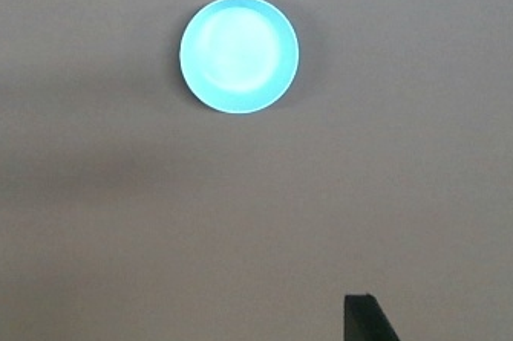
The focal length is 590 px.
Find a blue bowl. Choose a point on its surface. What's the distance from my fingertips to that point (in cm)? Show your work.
Where the fingertips would meet: at (170, 306), depth ~ 16.4 cm
Blue bowl: at (239, 55), depth ~ 62.9 cm
Ahead = object depth - fingertip depth = 62.9 - 16.4 = 46.5 cm
Right of the fingertips ~ 4.3 cm
Down from the fingertips ~ -9.7 cm
Total distance = sqrt(ahead**2 + right**2 + down**2) = sqrt(46.5**2 + 4.3**2 + (-9.7)**2) = 47.7 cm
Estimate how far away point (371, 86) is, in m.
0.64
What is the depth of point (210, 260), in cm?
68.1
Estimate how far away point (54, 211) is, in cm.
66.5
